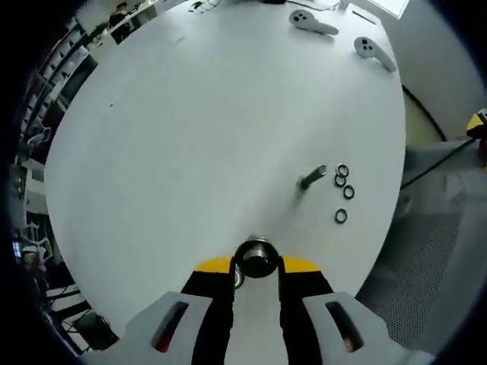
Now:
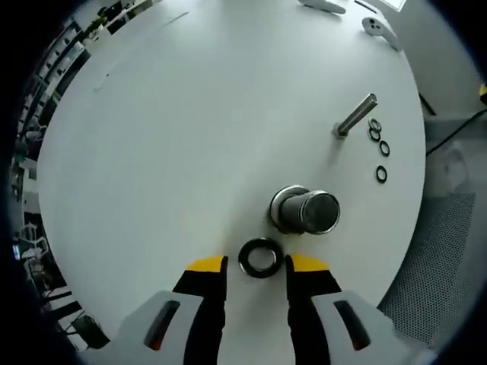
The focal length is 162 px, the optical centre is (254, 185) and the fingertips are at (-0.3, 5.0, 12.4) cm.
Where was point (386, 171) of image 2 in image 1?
[347, 213]
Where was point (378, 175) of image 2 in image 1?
[337, 217]
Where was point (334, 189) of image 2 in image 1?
[293, 231]
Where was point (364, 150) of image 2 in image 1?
[326, 197]
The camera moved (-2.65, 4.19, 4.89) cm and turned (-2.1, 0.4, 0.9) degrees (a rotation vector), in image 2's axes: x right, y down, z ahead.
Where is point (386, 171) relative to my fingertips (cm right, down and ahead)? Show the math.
Match in image 1: (347, 213)
Lens distortion: too large to triangulate
Depth by eye: about 13.2 cm
Right of the camera: about 14.5 cm
Down from the camera: about -1.5 cm
Offset = (right, down, depth) - fingertips = (14.5, -1.5, 13.2) - (-0.3, 5.0, 12.4) = (14.8, -6.5, 0.8) cm
Between the fingers? no
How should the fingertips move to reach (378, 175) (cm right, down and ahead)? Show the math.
Match in image 1: (337, 217)
Lens distortion: too large to triangulate
Depth by eye: about 13.1 cm
Right of the camera: about 12.9 cm
Down from the camera: about -1.1 cm
Offset = (right, down, depth) - fingertips = (12.9, -1.1, 13.1) - (-0.3, 5.0, 12.4) = (13.2, -6.1, 0.7) cm
Between the fingers? no
